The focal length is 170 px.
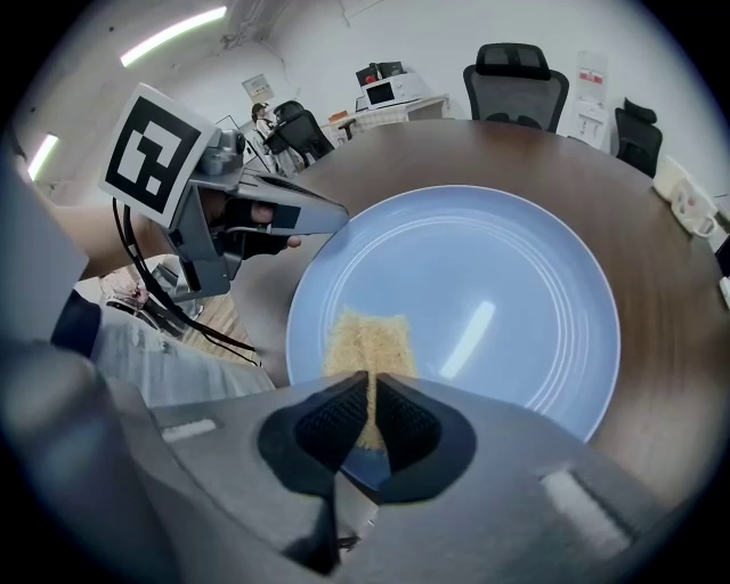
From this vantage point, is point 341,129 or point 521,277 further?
point 341,129

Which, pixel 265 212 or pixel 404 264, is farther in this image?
pixel 404 264

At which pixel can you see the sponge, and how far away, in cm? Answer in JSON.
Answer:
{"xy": [367, 341], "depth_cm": 12.8}

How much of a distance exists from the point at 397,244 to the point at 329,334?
4.48 inches

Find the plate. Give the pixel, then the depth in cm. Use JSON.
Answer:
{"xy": [489, 297], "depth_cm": 12.5}

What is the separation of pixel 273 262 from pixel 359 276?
17.7 cm

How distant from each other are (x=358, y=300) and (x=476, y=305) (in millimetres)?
102

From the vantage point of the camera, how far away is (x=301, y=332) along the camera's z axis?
14.2 centimetres

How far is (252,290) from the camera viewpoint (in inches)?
9.73

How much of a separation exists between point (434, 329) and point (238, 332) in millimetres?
1756

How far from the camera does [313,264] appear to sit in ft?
0.55

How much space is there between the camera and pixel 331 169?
41.4 centimetres

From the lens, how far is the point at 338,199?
297mm

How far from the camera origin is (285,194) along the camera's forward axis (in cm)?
11.7

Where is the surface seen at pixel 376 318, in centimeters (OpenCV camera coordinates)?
(0.9, 2.5, 13.5)

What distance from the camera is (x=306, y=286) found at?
0.16 meters

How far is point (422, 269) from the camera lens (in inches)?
6.22

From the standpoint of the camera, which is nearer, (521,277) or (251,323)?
(521,277)

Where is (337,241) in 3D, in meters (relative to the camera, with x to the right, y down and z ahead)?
(-0.029, -0.048, 0.176)
